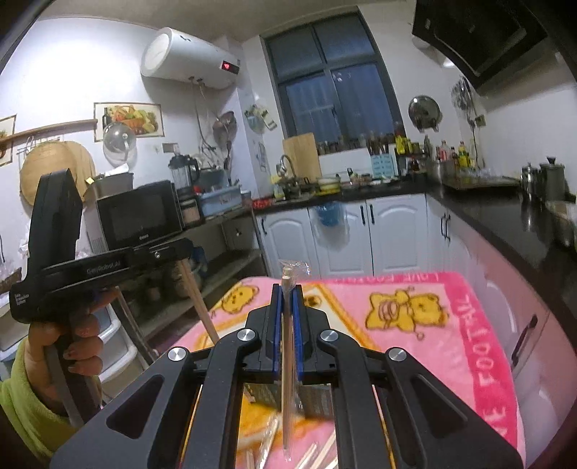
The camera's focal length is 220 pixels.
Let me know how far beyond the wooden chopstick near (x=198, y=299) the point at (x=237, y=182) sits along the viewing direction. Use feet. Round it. 5 ft
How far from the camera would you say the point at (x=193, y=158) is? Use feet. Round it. 4 ft
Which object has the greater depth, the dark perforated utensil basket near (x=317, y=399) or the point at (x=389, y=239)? the point at (x=389, y=239)
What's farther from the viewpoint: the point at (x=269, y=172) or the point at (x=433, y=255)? the point at (x=269, y=172)
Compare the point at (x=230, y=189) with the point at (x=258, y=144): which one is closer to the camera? the point at (x=230, y=189)
